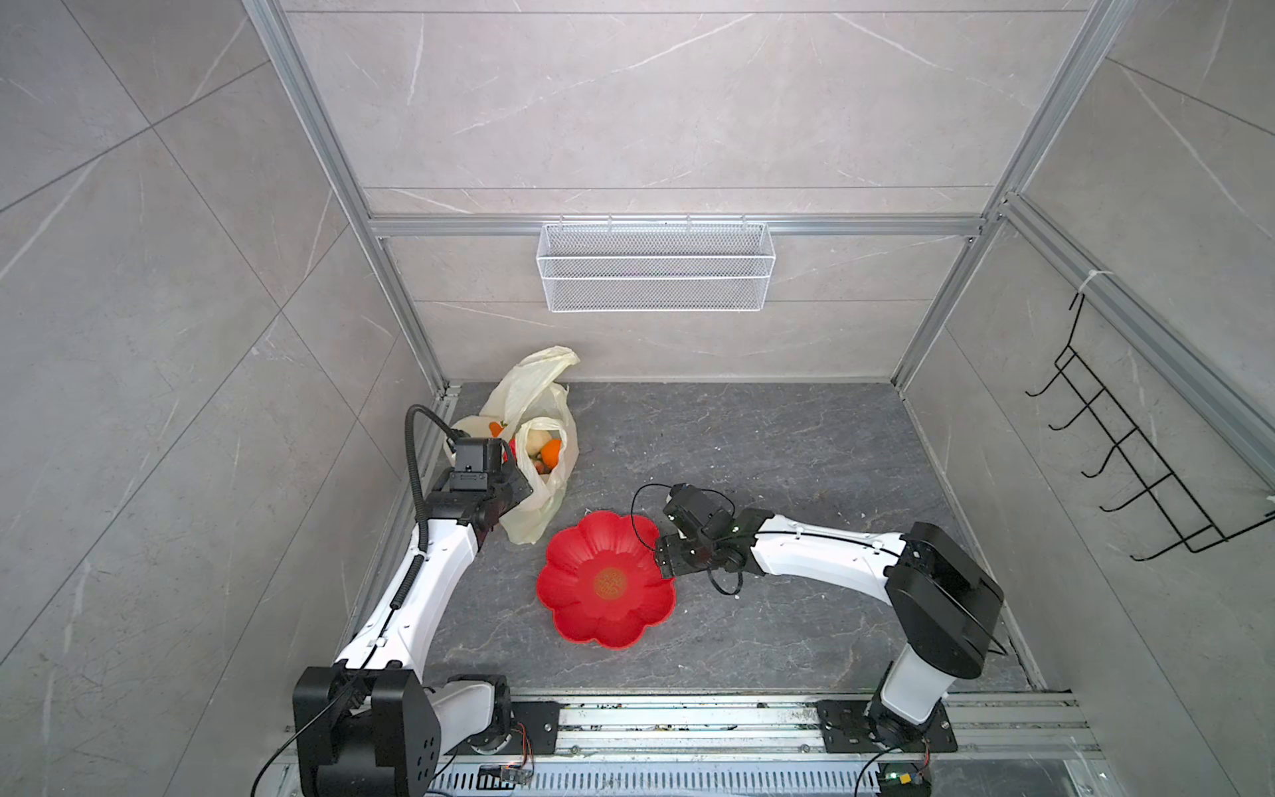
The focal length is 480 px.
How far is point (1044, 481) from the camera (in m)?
0.842
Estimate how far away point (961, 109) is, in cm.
80.2
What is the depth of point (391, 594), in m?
0.475
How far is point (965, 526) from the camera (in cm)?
103.3
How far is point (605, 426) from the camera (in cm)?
114.5
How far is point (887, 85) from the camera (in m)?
0.770
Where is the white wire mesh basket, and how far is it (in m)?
(575, 272), 0.899 m
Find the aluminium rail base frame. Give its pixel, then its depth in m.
(760, 746), 0.743 m
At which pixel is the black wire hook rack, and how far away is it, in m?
(1198, 531), 0.596 m
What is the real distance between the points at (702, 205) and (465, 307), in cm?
56.4
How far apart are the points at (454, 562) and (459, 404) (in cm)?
73.8
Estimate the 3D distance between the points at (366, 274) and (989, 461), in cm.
131.8
